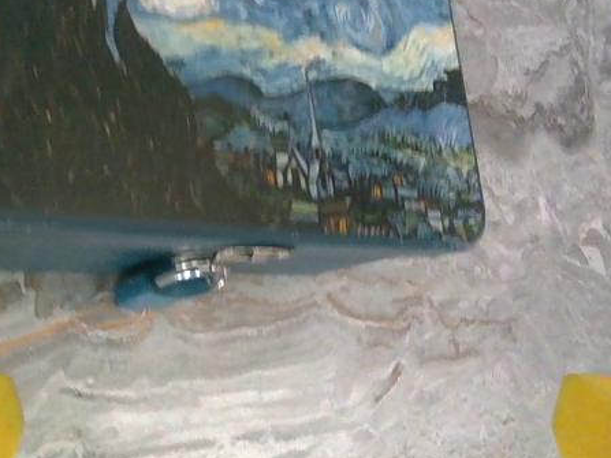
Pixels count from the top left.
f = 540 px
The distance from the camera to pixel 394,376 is 24.5 centimetres.
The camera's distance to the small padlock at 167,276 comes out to 14.1 centimetres.
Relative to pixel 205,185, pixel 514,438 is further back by 18.3 centimetres.
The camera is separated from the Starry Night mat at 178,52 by 11.4 centimetres.
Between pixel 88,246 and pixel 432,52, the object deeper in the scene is pixel 432,52.
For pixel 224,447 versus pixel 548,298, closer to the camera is pixel 224,447.
